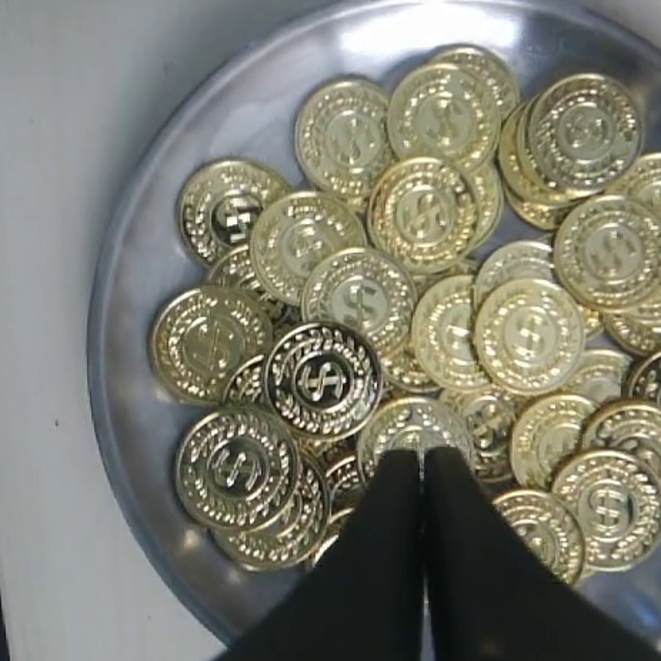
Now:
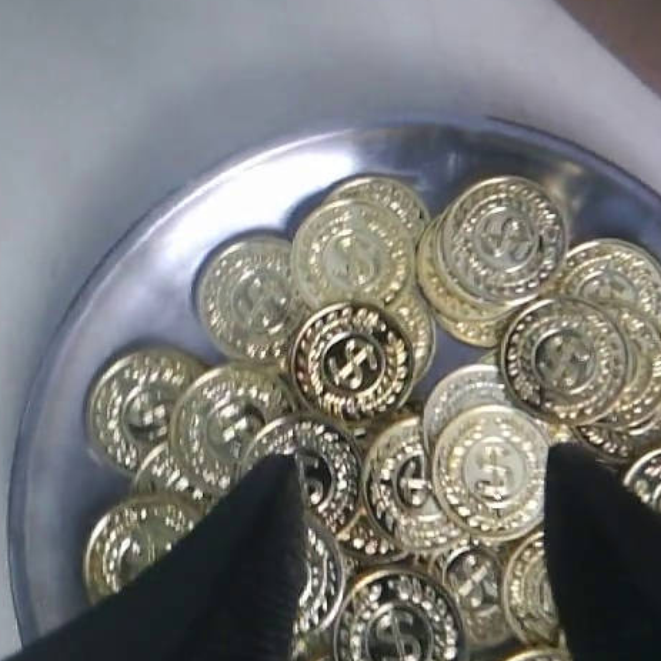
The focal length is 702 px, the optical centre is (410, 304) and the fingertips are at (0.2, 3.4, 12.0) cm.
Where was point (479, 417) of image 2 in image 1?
[527, 287]
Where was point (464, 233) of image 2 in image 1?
[551, 119]
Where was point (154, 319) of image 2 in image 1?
[253, 133]
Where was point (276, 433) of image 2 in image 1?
[345, 260]
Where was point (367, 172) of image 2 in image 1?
[472, 43]
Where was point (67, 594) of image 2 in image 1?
[134, 355]
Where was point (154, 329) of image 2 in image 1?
[252, 142]
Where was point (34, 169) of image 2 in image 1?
out of view
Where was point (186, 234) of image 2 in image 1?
[298, 61]
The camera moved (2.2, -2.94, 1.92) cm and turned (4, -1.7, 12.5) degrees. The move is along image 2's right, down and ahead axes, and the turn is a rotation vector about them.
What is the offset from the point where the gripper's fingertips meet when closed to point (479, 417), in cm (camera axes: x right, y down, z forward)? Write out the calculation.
Match in image 1: (527, 287)
Lens distortion: small
With the camera's turn undone = (527, 287) rotated by (-4, 1.7, -12.5) degrees = (547, 308)
Shift in y = 308 - 417 = -109 px
Pixels from centre = 308 - 304 = 4 px
Depth = (focal length * move down - pixels from centre * move ahead) / shift = (702 * (-2.94) - 4 * 1.92) / (-109) = (-2063.88 - 7.68) / (-109) = -2071.56 / (-109) = 19.0 cm
Right of the camera = (x - centre x) * depth / focal length = (479 - 410) * 19.0 / 702 = 1.9 cm
Down from the camera = (y - centre y) * depth / focal length = (417 - 304) * 19.0 / 702 = 3.1 cm
Offset = (right, down, depth) - fingertips = (1.9, 3.1, 19.0) - (0.2, 3.4, 12.0) = (1.7, -0.3, 7.0) cm
If I closed now, would that point be between the fingertips? no
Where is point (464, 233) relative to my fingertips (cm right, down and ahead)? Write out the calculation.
Match in image 1: (551, 119)
Lens distortion: small
With the camera's turn undone = (551, 119) rotated by (-4, 1.7, -12.5) degrees = (532, 141)
Shift in y = 141 - 233 = -92 px
Pixels from centre = 141 - 304 = -163 px
Depth = (focal length * move down - pixels from centre * move ahead) / shift = (702 * (-2.94) - (-163) * 1.92) / (-92) = (-2063.88 - (-312.96)) / (-92) = -1750.92 / (-92) = 19.0 cm
Right of the camera = (x - centre x) * depth / focal length = (464 - 410) * 19.0 / 702 = 1.5 cm
Down from the camera = (y - centre y) * depth / focal length = (233 - 304) * 19.0 / 702 = -1.9 cm
Offset = (right, down, depth) - fingertips = (1.5, -1.9, 19.0) - (0.2, 3.4, 12.0) = (1.3, -5.3, 7.0) cm
If I closed now, would that point be between the fingertips? no
